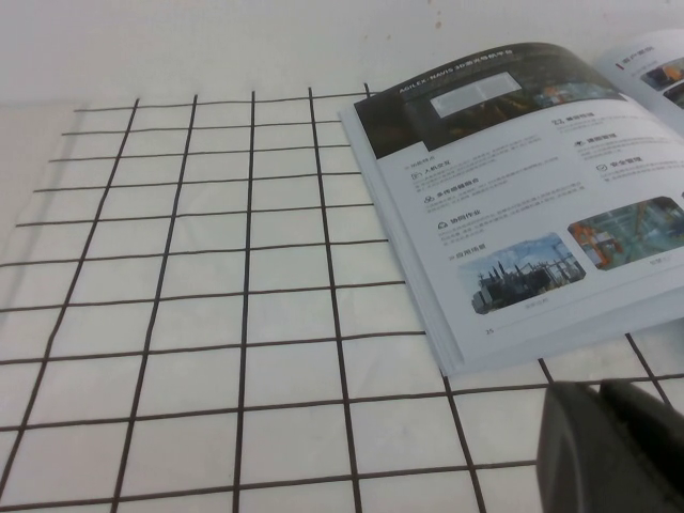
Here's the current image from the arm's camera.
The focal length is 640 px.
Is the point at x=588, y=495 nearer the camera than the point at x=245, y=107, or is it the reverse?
the point at x=588, y=495
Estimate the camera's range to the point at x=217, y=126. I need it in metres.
0.532 meters
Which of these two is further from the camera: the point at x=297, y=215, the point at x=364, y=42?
the point at x=364, y=42
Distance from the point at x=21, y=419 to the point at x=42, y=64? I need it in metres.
0.363 meters
